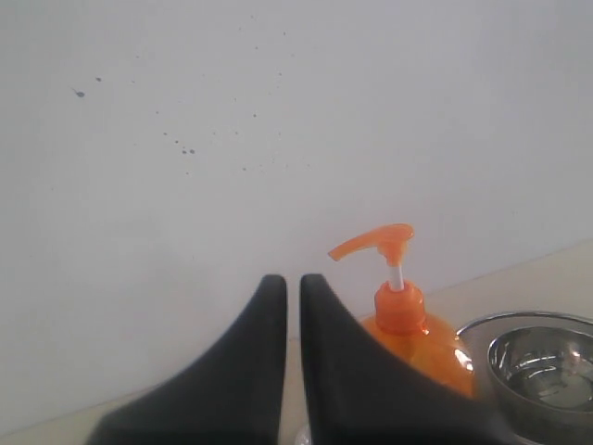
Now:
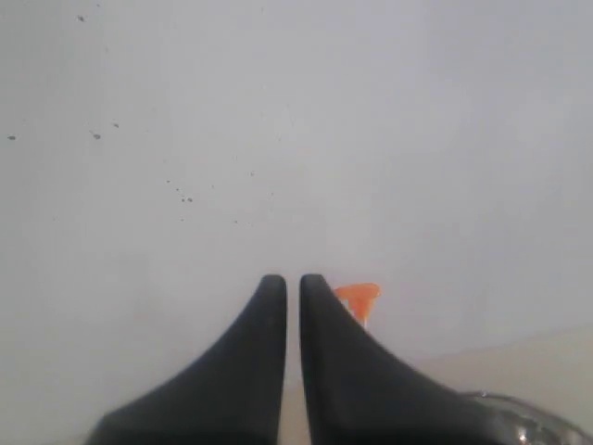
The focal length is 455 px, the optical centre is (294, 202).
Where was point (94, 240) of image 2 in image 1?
[99, 207]
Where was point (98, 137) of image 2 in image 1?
[82, 95]
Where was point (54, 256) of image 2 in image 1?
[59, 228]
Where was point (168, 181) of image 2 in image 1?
[166, 135]
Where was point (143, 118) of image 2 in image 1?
[127, 67]
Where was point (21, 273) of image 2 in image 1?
[29, 250]
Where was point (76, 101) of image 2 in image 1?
[50, 56]
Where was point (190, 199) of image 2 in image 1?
[192, 151]
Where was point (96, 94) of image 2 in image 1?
[71, 45]
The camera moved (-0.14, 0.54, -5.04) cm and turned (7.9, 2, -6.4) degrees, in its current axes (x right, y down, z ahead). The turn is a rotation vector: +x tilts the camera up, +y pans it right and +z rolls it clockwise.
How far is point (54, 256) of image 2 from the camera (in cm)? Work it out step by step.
Same point in image 1: (59, 228)
Lens distortion: small
Corrected for the turn = (59, 228) rotated by (-7.9, -2, 6.4) degrees = (30, 264)
Parallax in x = 30 - 54 = -24 px
Pixels from centre = 30 - 294 = -264 px
Depth = (focal length · move right - pixels from centre · move ahead) / parallax = (455 · (-0.14) - (-264) · (-5.04)) / (-24) = (-63.7 - 1330.56) / (-24) = -1394.26 / (-24) = 58.1 cm
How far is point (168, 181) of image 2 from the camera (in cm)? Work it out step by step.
Same point in image 1: (166, 135)
Lens distortion: small
Corrected for the turn = (166, 135) rotated by (-7.9, -2, 6.4) degrees = (155, 183)
Parallax in x = 155 - 168 = -13 px
Pixels from centre = 155 - 294 = -139 px
Depth = (focal length · move right - pixels from centre · move ahead) / parallax = (455 · (-0.14) - (-139) · (-5.04)) / (-13) = (-63.7 - 700.56) / (-13) = -764.26 / (-13) = 58.8 cm
